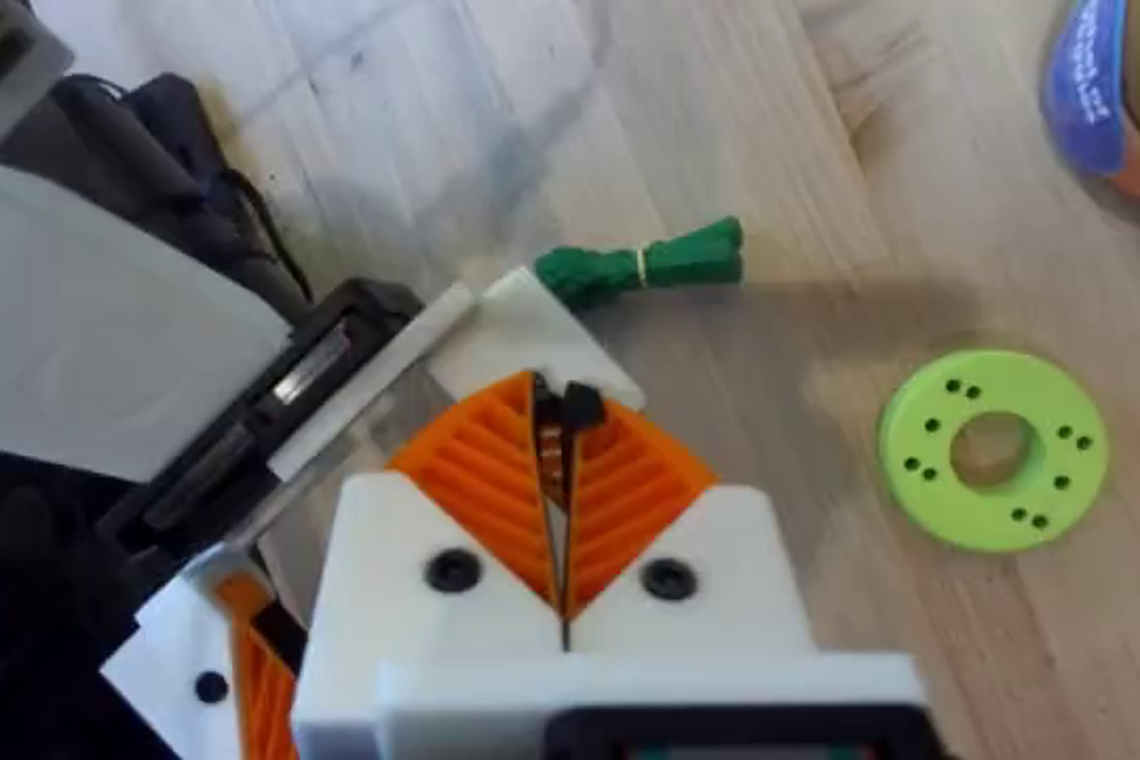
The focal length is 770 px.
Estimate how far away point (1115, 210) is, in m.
0.331
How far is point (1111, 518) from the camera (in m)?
0.344
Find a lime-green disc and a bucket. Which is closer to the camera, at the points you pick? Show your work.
Lime-green disc: at (989, 448), depth ≈ 34.8 cm
Bucket: at (1128, 85), depth ≈ 25.4 cm
Depths: 25.4 < 34.8
Answer: bucket
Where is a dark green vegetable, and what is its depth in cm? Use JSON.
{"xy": [642, 267], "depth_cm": 34.6}
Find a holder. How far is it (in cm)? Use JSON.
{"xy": [541, 317], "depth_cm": 21.0}
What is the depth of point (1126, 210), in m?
0.330
